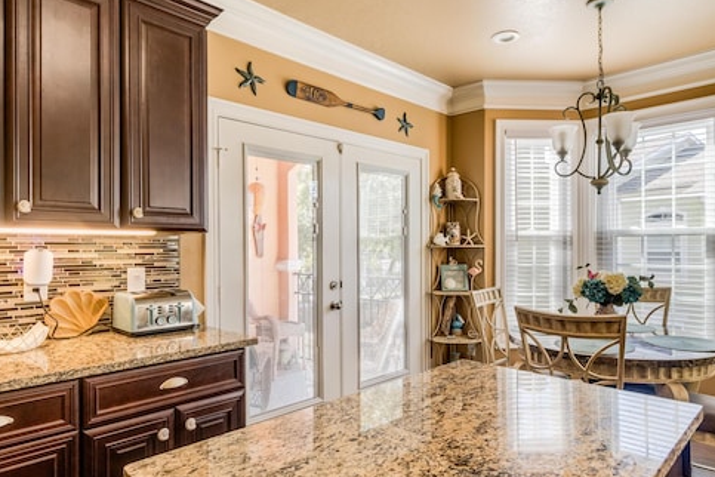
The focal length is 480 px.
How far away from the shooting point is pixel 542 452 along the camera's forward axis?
93 centimetres

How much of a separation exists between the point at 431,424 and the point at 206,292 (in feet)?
6.12

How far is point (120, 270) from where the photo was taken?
94.5 inches

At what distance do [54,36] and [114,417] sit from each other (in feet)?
4.87

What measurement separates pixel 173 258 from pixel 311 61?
1621 mm

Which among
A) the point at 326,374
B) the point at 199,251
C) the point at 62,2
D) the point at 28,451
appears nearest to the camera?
the point at 28,451

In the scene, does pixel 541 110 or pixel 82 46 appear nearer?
pixel 82 46

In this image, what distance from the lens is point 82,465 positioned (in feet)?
5.39

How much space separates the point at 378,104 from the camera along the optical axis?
12.4 feet

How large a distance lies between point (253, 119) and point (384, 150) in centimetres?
119

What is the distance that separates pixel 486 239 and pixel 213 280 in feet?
8.05

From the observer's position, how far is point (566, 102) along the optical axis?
13.6ft

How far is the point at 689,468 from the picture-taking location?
47.0 inches

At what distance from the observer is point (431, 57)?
142 inches

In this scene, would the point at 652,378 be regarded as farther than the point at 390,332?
No

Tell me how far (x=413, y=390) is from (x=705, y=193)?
337 cm

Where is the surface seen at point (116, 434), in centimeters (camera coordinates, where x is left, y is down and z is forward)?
(86, 70, 172)

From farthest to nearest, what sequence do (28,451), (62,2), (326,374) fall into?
(326,374) → (62,2) → (28,451)

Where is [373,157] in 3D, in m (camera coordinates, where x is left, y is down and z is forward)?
(-0.13, -0.61, 3.69)

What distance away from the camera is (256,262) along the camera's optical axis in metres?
2.91

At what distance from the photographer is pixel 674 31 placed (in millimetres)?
3126

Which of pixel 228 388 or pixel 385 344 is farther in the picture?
pixel 385 344

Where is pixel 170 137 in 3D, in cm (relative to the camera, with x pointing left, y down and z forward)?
(87, -47, 229)
